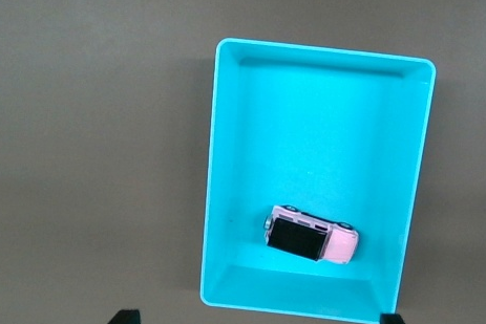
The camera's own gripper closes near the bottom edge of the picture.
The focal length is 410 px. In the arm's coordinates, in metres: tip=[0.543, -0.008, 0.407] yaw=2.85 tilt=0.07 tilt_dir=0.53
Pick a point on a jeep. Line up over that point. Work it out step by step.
Jeep: at (314, 235)
Spot straight below the gripper: (293, 167)
Error right in the picture ≈ 0.027 m
Error up in the picture ≈ -0.080 m
Picture right, in the arm's axes = (cos(yaw), sin(yaw)) = (cos(2.85), sin(2.85)) = (-0.958, 0.287)
Picture up, in the arm's axes = (-sin(yaw), cos(yaw)) = (-0.287, -0.958)
Move = error right × picture right + error up × picture up = 0.027 × (-0.958, 0.287) + (-0.080) × (-0.287, -0.958) = (-0.003, 0.084) m
New position = tip + move = (0.543, -0.008) + (-0.003, 0.084) = (0.540, 0.076) m
Distance to move = √((-0.003)² + 0.084²) = 0.084 m
Already lined up (within 0.02 m)? 0.084 ≥ 0.02, so no
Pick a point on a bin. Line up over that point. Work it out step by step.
Bin: at (227, 182)
Spot straight below the gripper: (293, 167)
Error right in the picture ≈ -0.088 m
Error up in the picture ≈ -0.015 m
Picture right, in the arm's axes = (cos(yaw), sin(yaw)) = (cos(2.85), sin(2.85)) = (-0.958, 0.287)
Picture up, in the arm's axes = (-sin(yaw), cos(yaw)) = (-0.287, -0.958)
Move = error right × picture right + error up × picture up = -0.088 × (-0.958, 0.287) + (-0.015) × (-0.287, -0.958) = (0.089, -0.011) m
New position = tip + move = (0.543, -0.008) + (0.089, -0.011) = (0.632, -0.019) m
Distance to move = √(0.089² + (-0.011)²) = 0.090 m
Already lined up (within 0.02 m)? 0.090 ≥ 0.02, so no
